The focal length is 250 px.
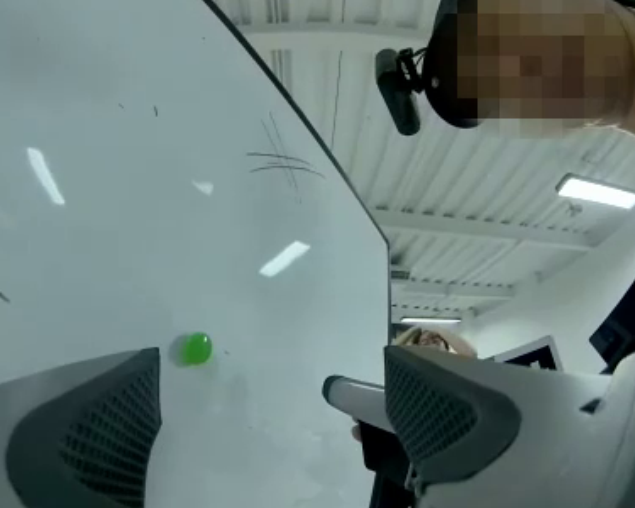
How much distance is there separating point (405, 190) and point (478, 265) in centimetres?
194.2

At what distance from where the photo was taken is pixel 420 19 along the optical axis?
41.82 inches

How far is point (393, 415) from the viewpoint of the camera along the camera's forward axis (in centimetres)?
8.8

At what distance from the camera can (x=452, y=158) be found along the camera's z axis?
193.7 cm

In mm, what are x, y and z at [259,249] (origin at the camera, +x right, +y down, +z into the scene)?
(-71, -5, 309)

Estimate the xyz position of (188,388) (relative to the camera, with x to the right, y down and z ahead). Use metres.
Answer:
(-0.110, 0.123, 0.198)

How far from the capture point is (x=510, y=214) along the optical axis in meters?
2.457

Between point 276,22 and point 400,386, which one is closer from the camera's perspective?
point 400,386

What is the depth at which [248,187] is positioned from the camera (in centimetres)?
30.5

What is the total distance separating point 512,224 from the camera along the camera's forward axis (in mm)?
2609

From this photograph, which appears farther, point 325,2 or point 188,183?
point 325,2

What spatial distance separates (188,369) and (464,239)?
3.265 metres

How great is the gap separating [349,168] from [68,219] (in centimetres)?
222.6

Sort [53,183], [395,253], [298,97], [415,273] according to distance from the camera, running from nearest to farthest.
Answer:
[53,183]
[298,97]
[395,253]
[415,273]

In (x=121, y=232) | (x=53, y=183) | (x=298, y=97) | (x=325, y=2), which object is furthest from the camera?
(x=298, y=97)

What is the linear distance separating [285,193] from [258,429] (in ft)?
1.041

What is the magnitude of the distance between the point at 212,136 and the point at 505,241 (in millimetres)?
3312

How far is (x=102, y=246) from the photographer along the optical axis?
150mm

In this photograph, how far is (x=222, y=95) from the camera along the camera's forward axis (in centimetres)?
28.1

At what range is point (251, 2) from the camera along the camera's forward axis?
0.991 m

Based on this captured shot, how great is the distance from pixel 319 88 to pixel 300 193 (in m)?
1.460

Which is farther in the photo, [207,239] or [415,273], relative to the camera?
[415,273]

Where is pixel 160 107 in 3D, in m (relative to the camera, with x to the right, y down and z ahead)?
(-0.155, -0.145, 0.199)
